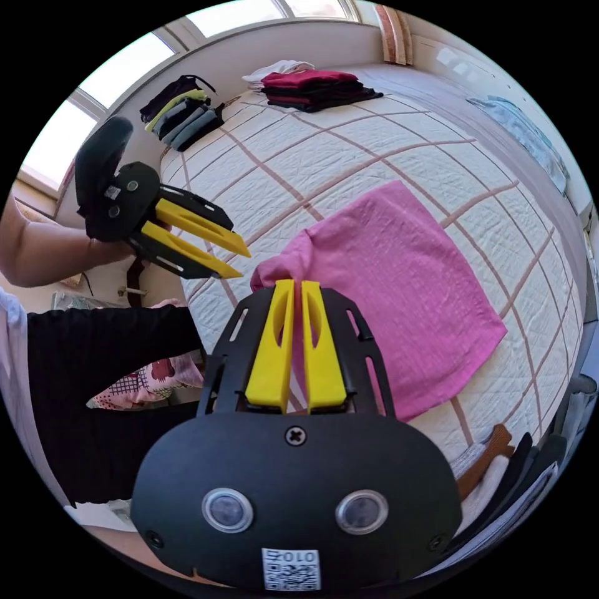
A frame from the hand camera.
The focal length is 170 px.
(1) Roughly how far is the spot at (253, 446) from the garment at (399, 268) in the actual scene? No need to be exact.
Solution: roughly 22 cm
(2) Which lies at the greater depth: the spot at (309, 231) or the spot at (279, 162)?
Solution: the spot at (279, 162)
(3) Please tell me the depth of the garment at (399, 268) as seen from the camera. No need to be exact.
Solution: roughly 19 cm
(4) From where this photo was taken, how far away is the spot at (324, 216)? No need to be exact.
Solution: roughly 25 cm
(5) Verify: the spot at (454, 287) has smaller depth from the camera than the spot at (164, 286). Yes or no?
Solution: yes
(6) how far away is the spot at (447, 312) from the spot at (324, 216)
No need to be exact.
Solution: roughly 22 cm
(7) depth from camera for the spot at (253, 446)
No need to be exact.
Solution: roughly 4 cm
